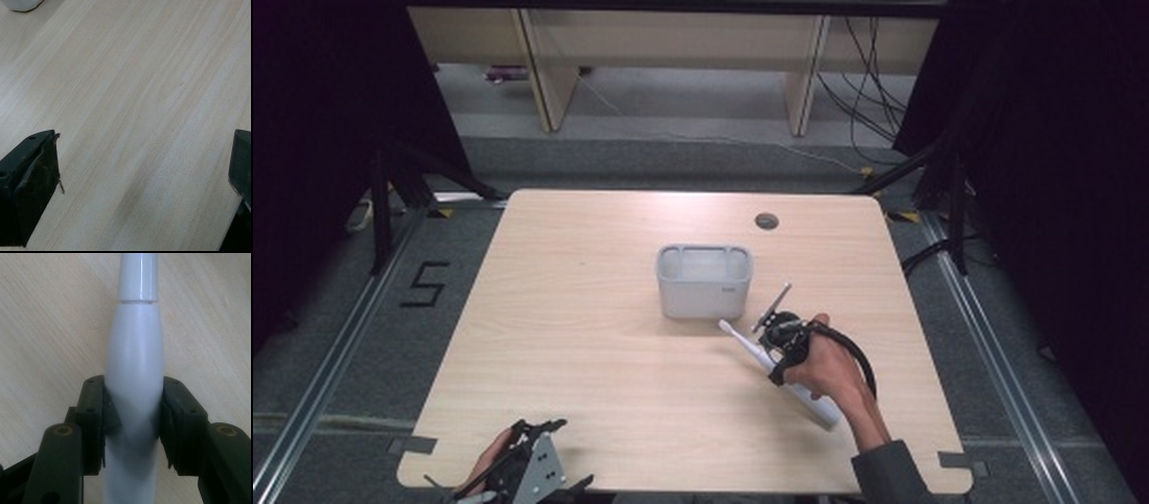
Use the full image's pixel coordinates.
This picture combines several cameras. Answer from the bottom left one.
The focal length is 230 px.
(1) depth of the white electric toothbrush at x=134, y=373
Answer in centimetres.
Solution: 8.8 centimetres
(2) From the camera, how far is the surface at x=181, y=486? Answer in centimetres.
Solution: 14.2 centimetres
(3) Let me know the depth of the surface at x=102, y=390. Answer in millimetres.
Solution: 94 millimetres
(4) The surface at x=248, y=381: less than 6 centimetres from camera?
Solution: No
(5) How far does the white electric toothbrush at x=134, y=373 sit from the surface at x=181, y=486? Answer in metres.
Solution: 0.092 metres
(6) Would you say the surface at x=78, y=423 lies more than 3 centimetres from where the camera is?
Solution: Yes
